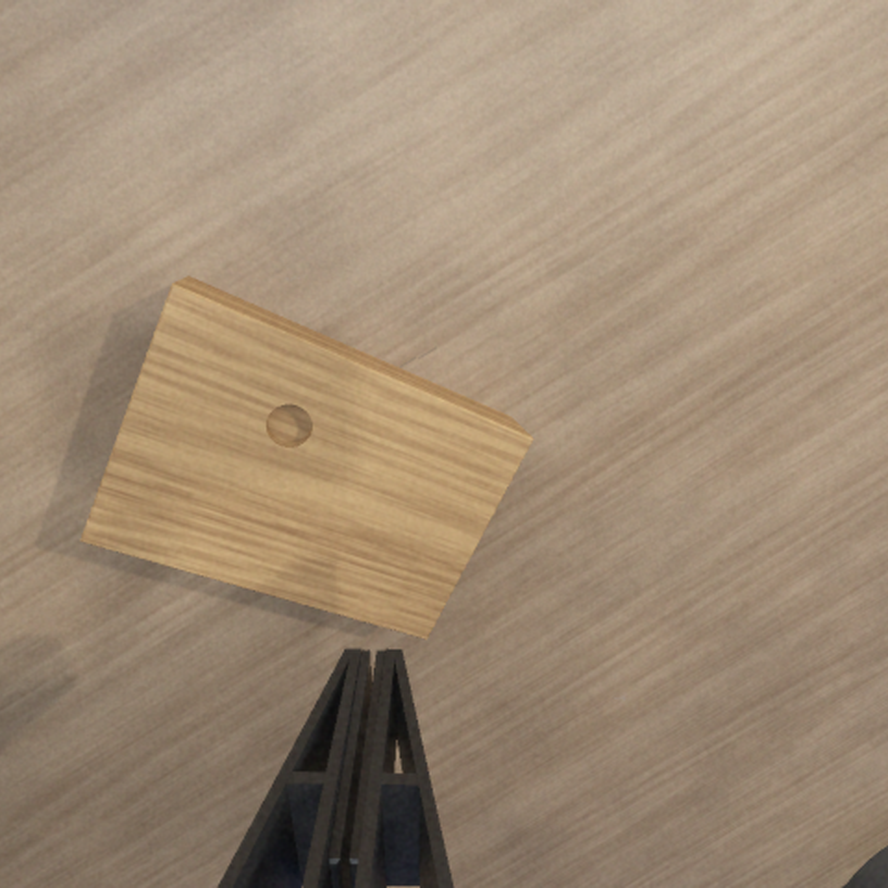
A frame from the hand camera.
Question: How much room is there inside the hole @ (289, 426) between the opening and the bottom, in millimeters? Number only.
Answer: 5

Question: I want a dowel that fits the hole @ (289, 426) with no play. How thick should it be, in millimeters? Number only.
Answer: 11

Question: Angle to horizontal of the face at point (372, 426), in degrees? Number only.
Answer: 0

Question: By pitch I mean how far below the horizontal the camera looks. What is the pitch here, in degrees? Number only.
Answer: 67

